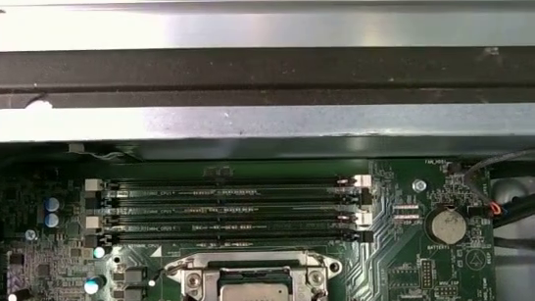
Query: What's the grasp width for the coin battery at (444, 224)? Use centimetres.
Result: Roughly 2.3 centimetres.
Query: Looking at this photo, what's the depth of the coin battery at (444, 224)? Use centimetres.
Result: The camera is 22.2 centimetres from the coin battery at (444, 224).
